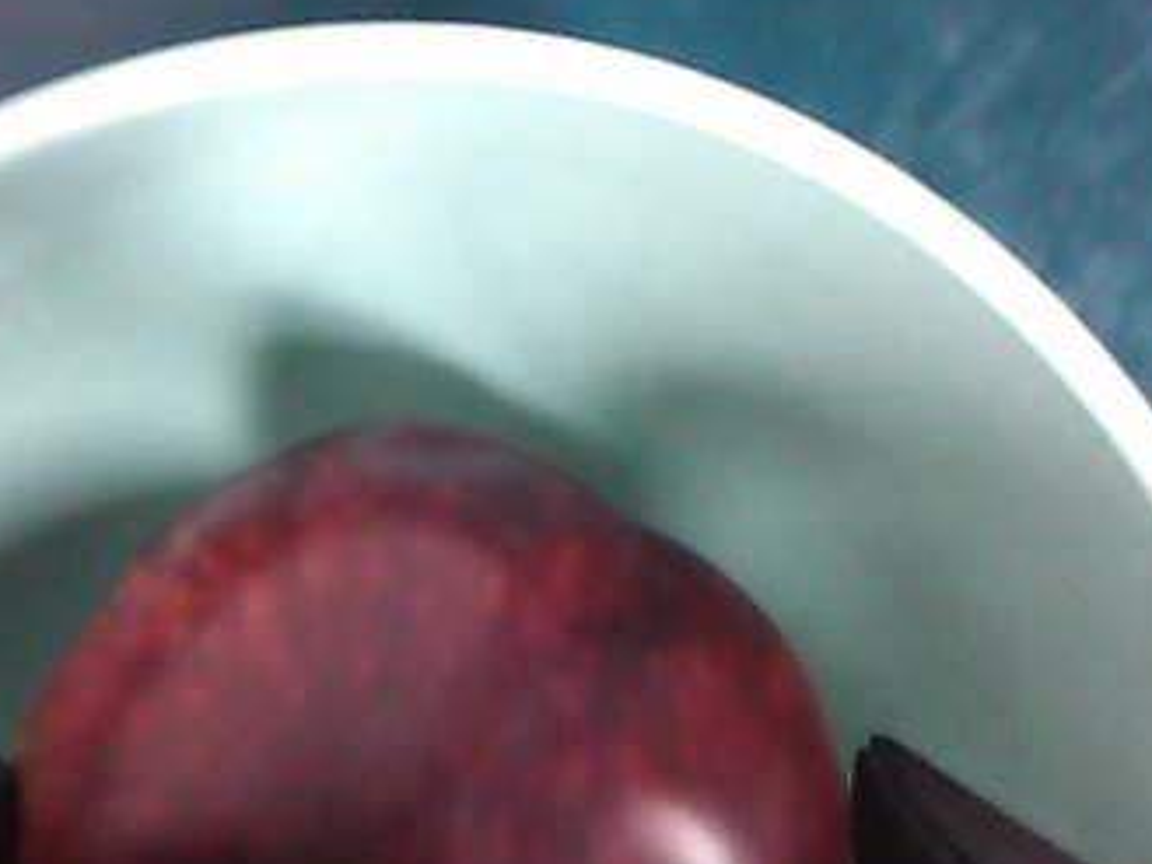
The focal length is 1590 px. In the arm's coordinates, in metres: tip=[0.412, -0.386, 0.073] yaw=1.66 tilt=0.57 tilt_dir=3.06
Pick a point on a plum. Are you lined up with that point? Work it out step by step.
Plum: at (435, 834)
Going straight down, the gripper lands at: (455, 793)
Offset right in the picture ≈ -0.005 m
Offset up in the picture ≈ -0.002 m
Picture right, in the arm's axes = (cos(yaw), sin(yaw)) = (cos(1.66), sin(1.66)) = (-0.089, 0.996)
Picture up, in the arm's axes = (-sin(yaw), cos(yaw)) = (-0.996, -0.089)
Move = offset right × picture right + offset up × picture up = -0.005 × (-0.089, 0.996) + (-0.002) × (-0.996, -0.089) = (0.002, -0.005) m
Target = tip + move = (0.412, -0.386) + (0.002, -0.005) = (0.414, -0.391) m
Length of the move = √(0.002² + (-0.005)²) = 0.005 m
Lined up (within 0.02 m)? 0.005 < 0.02, so yes
